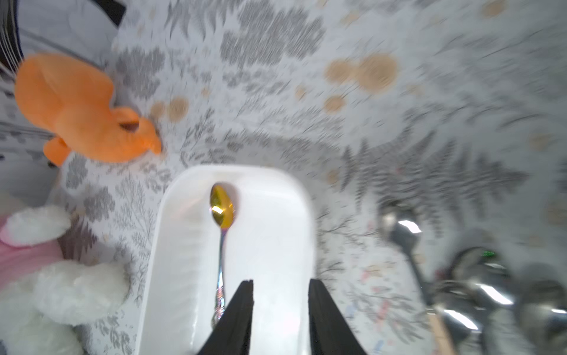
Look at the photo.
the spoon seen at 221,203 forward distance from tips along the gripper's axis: 5.3 inches
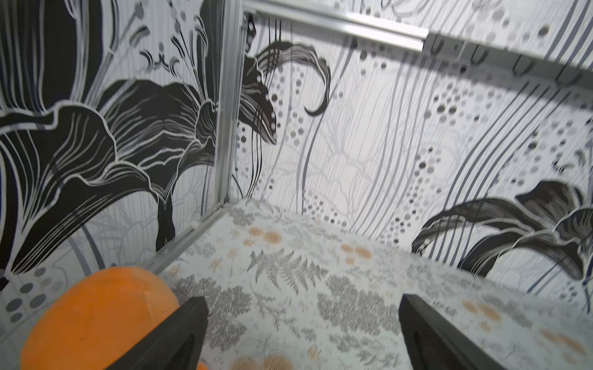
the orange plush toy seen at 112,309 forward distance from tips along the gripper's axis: 2.3 inches
